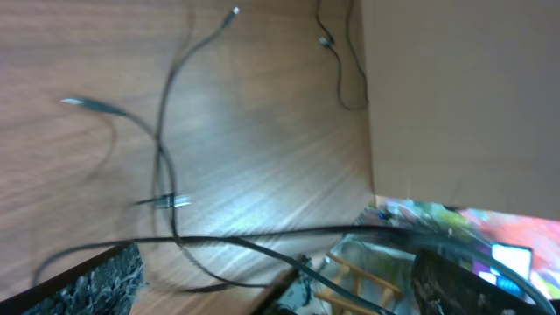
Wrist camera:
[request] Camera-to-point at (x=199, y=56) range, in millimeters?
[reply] The distance from the camera to the point at (x=199, y=56) is 378 mm.
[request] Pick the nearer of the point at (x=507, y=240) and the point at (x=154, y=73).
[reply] The point at (x=507, y=240) and the point at (x=154, y=73) differ in depth, and the closer of them is the point at (x=154, y=73).
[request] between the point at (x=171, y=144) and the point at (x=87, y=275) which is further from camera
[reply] Measured from the camera, the farther of the point at (x=171, y=144) and the point at (x=87, y=275) is the point at (x=171, y=144).
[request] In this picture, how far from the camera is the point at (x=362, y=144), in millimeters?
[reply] The camera's distance to the point at (x=362, y=144) comes out to 803 mm.
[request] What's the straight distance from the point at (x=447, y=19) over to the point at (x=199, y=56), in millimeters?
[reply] From the point at (x=447, y=19) to the point at (x=199, y=56) it is 572 mm.
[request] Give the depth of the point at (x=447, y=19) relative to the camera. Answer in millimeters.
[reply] The point at (x=447, y=19) appears at a camera distance of 629 mm.
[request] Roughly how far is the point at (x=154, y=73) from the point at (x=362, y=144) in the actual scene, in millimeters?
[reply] Going straight from the point at (x=154, y=73) to the point at (x=362, y=144) covers 609 mm.
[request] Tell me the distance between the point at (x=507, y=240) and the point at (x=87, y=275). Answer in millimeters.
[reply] Taking depth into account, the point at (x=507, y=240) and the point at (x=87, y=275) are 2626 mm apart.
